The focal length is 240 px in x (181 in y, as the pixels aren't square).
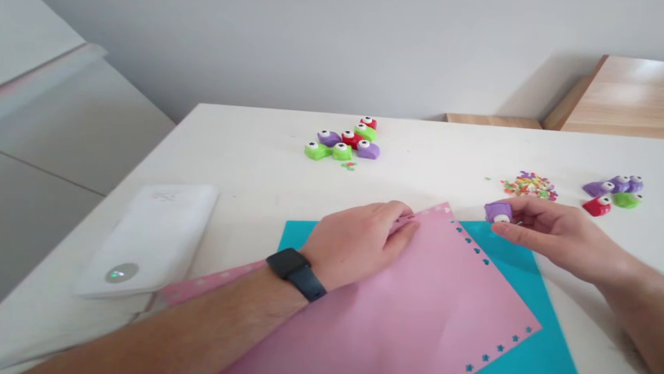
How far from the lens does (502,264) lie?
23.1 centimetres

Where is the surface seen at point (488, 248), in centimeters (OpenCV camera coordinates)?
(17.8, 9.7, 24.5)

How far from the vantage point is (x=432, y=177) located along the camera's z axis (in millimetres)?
345

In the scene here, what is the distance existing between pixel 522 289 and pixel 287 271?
24.3 cm

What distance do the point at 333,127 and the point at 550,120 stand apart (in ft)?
2.84

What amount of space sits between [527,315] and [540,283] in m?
0.05

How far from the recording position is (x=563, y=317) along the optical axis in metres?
0.18

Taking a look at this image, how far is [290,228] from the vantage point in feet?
1.07

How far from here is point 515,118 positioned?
0.81 m

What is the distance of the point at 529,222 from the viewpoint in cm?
22.5

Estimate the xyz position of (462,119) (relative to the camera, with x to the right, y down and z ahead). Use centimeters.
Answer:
(48.3, -35.5, 86.0)

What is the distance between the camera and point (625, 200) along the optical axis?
23.7cm

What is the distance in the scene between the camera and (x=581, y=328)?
0.566ft

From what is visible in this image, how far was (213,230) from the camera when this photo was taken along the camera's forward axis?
1.114 feet

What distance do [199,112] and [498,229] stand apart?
1.652 ft

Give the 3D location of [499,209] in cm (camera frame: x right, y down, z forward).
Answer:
(16.4, 3.0, 20.9)

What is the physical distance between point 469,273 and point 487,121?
87.0 centimetres

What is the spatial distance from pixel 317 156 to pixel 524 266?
33.9cm
